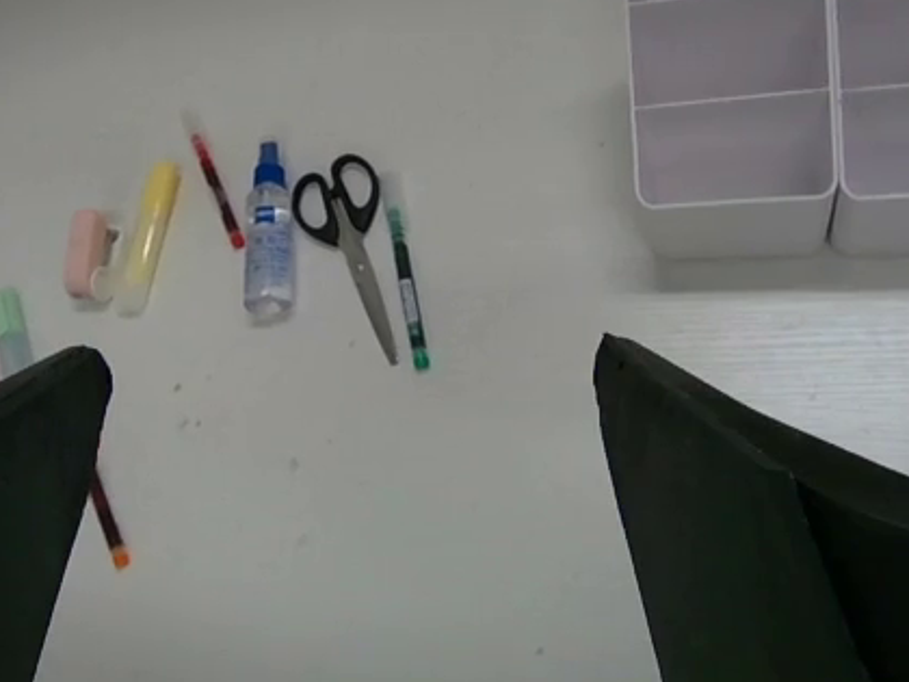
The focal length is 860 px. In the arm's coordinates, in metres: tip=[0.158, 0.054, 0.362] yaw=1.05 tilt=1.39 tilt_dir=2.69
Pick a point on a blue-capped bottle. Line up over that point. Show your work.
Blue-capped bottle: at (271, 202)
Going straight down, the gripper lands at: (619, 594)
Gap right in the picture: about -0.193 m
Gap up in the picture: about 0.257 m
Picture right, in the arm's axes = (cos(yaw), sin(yaw)) = (cos(1.05), sin(1.05)) = (0.498, 0.867)
Picture up, in the arm's axes = (-sin(yaw), cos(yaw)) = (-0.867, 0.498)
Move = gap right * picture right + gap up * picture up = -0.193 * (0.498, 0.867) + 0.257 * (-0.867, 0.498) = (-0.319, -0.039) m
New position = tip + move = (0.158, 0.054) + (-0.319, -0.039) = (-0.161, 0.015) m
Distance to move = sqrt((-0.319)^2 + (-0.039)^2) = 0.321 m
Lined up already (within 0.02 m)? 0.321 >= 0.02, so no
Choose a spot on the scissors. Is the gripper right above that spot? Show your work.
Scissors: at (347, 221)
Going straight down, the gripper lands at: (619, 594)
Gap right in the picture: about -0.146 m
Gap up in the picture: about 0.244 m
Picture right, in the arm's axes = (cos(yaw), sin(yaw)) = (cos(1.05), sin(1.05)) = (0.498, 0.867)
Picture up, in the arm's axes = (-sin(yaw), cos(yaw)) = (-0.867, 0.498)
Move = gap right * picture right + gap up * picture up = -0.146 * (0.498, 0.867) + 0.244 * (-0.867, 0.498) = (-0.284, -0.005) m
New position = tip + move = (0.158, 0.054) + (-0.284, -0.005) = (-0.126, 0.049) m
Distance to move = sqrt((-0.284)^2 + (-0.005)^2) = 0.284 m
Lined up (within 0.02 m)? 0.284 >= 0.02, so no
